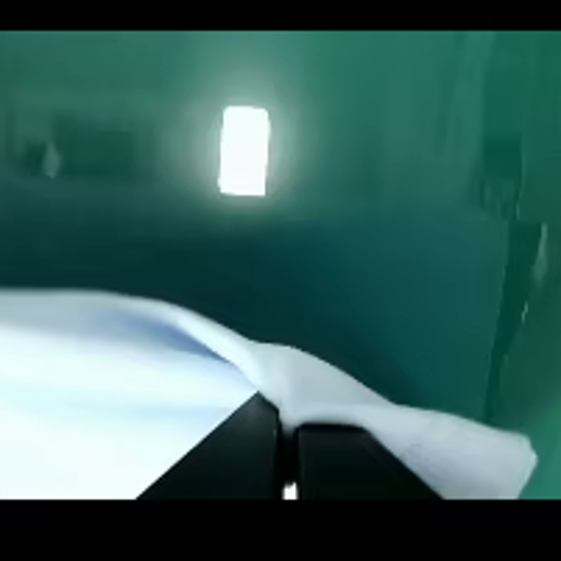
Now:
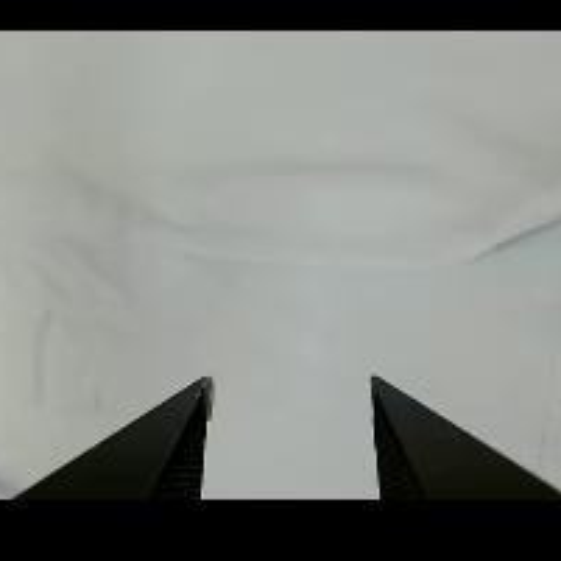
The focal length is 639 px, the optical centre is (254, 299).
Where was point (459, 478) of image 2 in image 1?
on the gripper
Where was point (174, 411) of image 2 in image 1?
on the gripper
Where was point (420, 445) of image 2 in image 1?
on the gripper
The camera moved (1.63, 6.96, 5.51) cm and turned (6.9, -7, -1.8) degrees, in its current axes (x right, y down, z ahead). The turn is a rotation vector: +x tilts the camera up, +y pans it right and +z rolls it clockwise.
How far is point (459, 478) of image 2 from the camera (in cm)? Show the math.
In image 1: it moves with the camera, so can't triangulate
Depth ≈ 11.6 cm
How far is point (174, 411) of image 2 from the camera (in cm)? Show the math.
In image 1: it moves with the camera, so can't triangulate
Depth ≈ 14.1 cm
